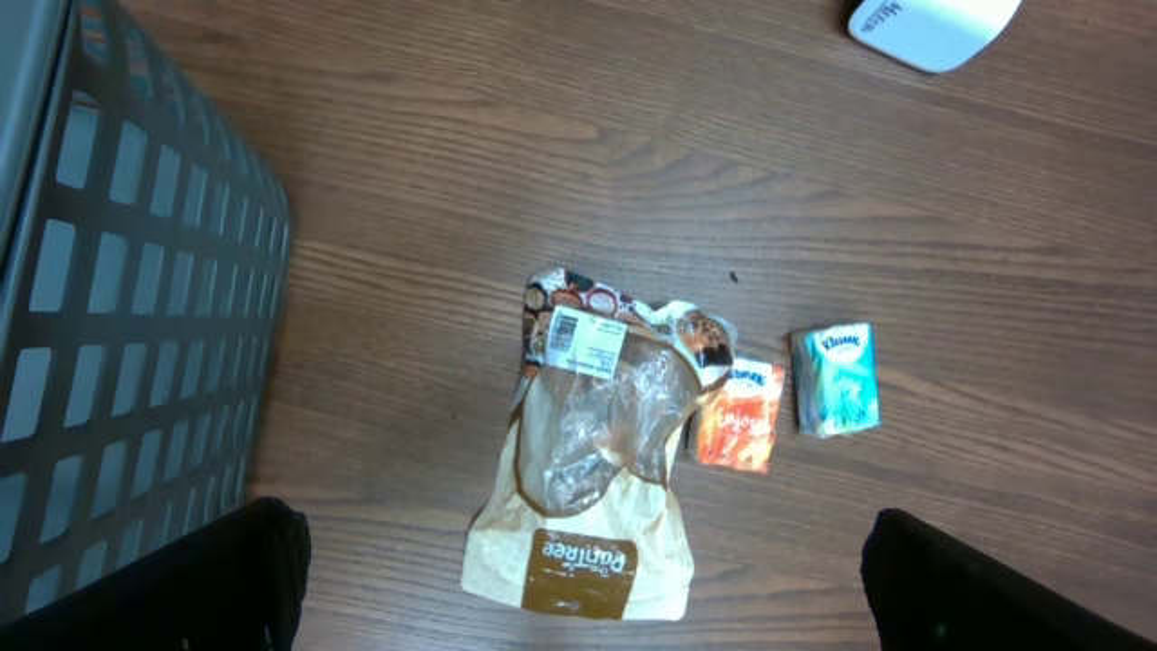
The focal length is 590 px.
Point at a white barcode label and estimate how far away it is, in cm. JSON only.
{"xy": [584, 340], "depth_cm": 37.8}
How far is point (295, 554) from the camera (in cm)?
10.0
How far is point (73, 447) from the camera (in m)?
0.188
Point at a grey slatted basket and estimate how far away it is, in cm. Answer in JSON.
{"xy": [147, 225], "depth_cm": 20.9}
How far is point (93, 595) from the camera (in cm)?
6.2
